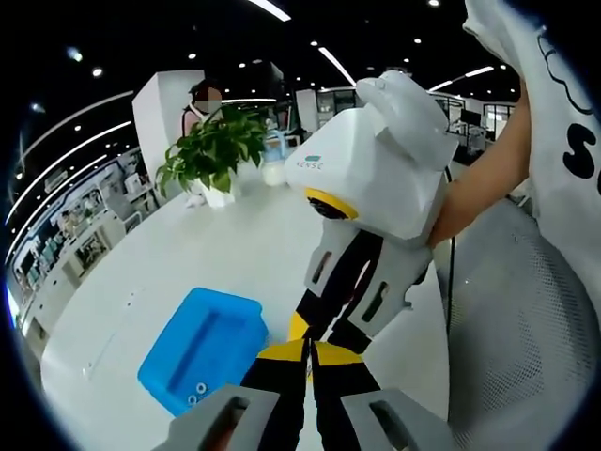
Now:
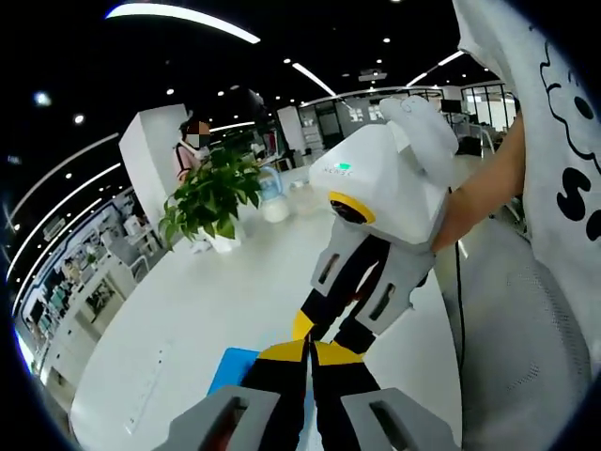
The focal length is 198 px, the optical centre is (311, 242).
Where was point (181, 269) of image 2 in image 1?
[172, 221]
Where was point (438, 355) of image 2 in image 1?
[426, 334]
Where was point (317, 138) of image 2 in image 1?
hidden
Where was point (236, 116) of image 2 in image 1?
[253, 91]
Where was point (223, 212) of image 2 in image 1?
[223, 165]
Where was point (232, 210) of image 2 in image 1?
[231, 165]
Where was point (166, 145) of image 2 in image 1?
[178, 108]
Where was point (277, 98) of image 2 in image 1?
[298, 79]
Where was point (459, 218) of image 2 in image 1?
moved
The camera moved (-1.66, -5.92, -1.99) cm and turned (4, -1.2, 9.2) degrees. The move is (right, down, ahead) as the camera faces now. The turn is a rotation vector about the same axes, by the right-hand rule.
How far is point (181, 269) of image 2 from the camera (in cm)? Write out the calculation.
Same point in image 1: (172, 221)
Lens distortion: too large to triangulate
Depth ≈ 67.3 cm
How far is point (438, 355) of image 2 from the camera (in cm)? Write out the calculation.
Same point in image 1: (426, 334)
Lens distortion: too large to triangulate
Depth ≈ 21.2 cm
